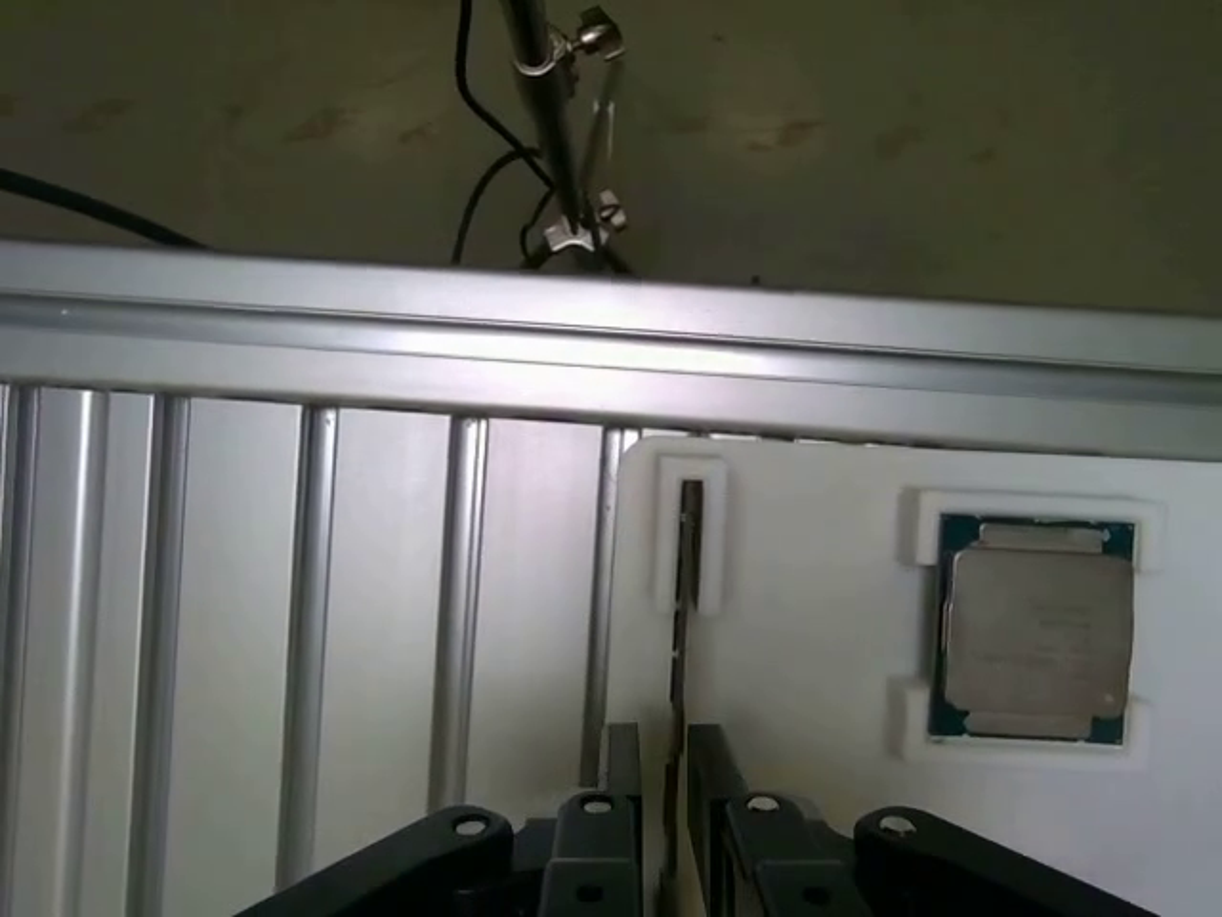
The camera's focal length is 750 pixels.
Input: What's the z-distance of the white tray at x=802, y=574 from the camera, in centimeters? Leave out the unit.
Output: 18.6
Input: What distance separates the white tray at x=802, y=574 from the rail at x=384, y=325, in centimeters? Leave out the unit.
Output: 12.4
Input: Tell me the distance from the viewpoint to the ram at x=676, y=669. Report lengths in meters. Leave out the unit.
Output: 0.185
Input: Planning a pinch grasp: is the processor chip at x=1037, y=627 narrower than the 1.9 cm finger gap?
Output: no
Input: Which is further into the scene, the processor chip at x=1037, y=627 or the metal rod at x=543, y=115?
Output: metal rod
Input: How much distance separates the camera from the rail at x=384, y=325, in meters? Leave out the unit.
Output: 0.196
